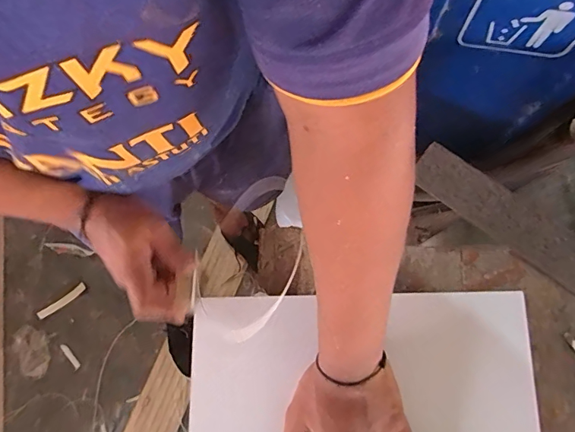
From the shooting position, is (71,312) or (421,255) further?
(71,312)

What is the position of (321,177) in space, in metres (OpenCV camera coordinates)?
(0.019, -0.021, 0.238)

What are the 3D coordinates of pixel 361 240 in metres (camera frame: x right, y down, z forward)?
(0.043, 0.014, 0.245)

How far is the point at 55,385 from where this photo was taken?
1.245 m

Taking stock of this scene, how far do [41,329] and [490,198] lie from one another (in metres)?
1.256

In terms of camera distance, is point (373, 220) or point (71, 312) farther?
point (71, 312)

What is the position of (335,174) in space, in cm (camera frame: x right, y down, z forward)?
(2.5, -2.2, 22.6)

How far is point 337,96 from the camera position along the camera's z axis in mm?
198

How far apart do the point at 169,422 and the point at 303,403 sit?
0.997 meters

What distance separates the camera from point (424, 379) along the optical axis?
40.7 cm

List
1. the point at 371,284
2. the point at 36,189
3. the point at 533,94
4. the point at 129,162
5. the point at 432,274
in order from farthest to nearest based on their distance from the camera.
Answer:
1. the point at 533,94
2. the point at 432,274
3. the point at 36,189
4. the point at 129,162
5. the point at 371,284

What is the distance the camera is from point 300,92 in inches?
8.03

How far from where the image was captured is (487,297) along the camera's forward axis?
1.385ft

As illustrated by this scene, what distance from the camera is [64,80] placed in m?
0.230

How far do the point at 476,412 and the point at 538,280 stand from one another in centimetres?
15.1

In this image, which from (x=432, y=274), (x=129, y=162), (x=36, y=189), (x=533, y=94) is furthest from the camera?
(x=533, y=94)

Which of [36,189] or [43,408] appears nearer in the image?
[36,189]

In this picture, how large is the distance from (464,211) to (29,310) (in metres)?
1.247

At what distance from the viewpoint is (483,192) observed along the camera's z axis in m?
0.459

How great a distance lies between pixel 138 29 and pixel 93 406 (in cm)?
125.4

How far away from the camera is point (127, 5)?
0.195m

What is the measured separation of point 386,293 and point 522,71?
2.401 ft

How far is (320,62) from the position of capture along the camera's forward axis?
18.7cm
